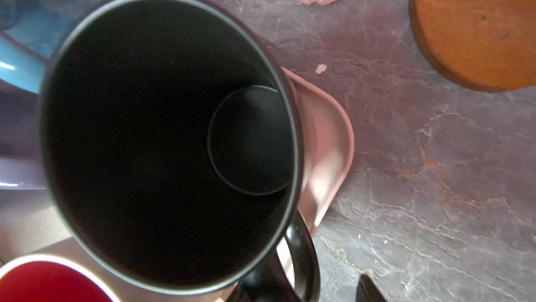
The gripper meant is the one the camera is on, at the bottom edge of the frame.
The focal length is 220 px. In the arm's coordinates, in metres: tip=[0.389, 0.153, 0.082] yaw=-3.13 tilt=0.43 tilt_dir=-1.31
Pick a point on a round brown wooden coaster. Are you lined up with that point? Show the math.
Round brown wooden coaster: at (504, 26)
Going straight down, the gripper lands at: (302, 292)
Gap right in the picture: about 0.109 m
Gap up in the picture: about 0.122 m
Picture right, in the arm's axes = (cos(yaw), sin(yaw)) = (cos(-3.13), sin(-3.13)) = (-1.000, -0.012)
Picture up, in the arm's axes = (-sin(yaw), cos(yaw)) = (0.012, -1.000)
Move = gap right * picture right + gap up * picture up = 0.109 * (-1.000, -0.012) + 0.122 * (0.012, -1.000) = (-0.108, -0.123) m
Goal = tip + move = (0.389, 0.153) + (-0.108, -0.123) = (0.281, 0.030) m
Distance to move = sqrt((-0.108)^2 + (-0.123)^2) = 0.164 m
Lined up (within 0.02 m)? 0.164 >= 0.02, so no
